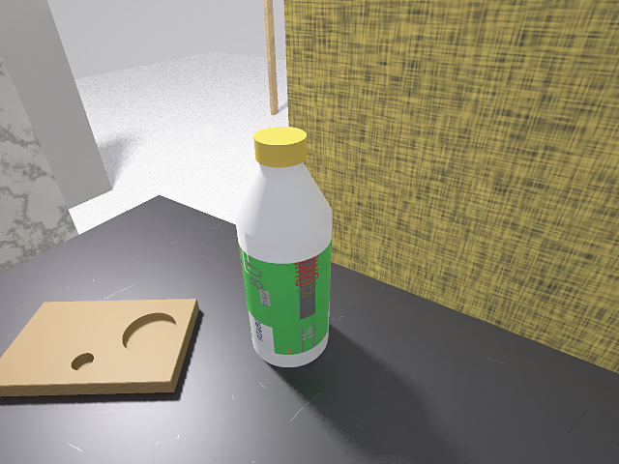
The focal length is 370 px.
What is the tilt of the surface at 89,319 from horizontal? ~0 deg
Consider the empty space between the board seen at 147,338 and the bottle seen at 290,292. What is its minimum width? ~2 inches
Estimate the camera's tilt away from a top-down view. ~56 deg
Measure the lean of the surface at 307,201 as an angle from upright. ~29 deg
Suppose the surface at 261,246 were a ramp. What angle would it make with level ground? ~90 deg
